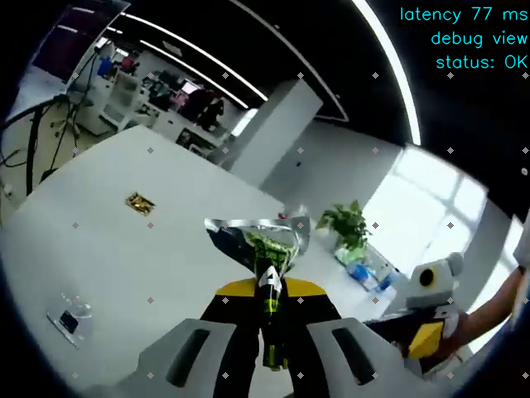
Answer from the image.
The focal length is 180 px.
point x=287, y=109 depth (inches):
108.2
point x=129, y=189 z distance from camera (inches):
12.5
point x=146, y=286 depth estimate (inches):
7.2
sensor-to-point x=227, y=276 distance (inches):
12.8
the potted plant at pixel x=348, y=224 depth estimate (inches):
41.1
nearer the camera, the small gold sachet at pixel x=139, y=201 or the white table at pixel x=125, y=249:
white table
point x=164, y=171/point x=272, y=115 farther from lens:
point x=272, y=115
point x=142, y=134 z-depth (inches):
26.0
